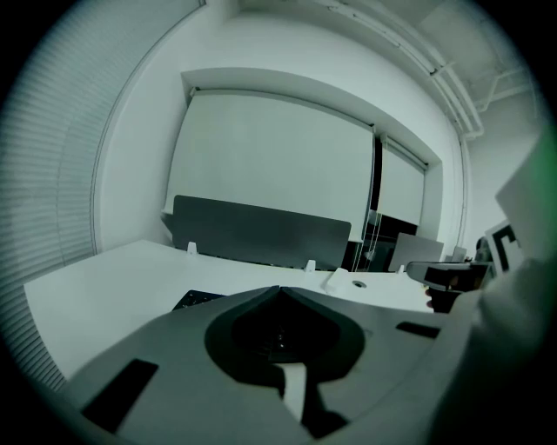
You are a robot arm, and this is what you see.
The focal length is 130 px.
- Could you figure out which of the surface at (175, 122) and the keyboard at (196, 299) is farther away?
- The surface at (175, 122).
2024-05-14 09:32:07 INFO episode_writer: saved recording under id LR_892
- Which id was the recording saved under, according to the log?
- LR_892
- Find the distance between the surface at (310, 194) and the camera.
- 71.5cm.
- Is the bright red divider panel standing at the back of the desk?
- The panel there is dark grey, not red.
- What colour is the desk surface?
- White.
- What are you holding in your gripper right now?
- Nothing that I can see.
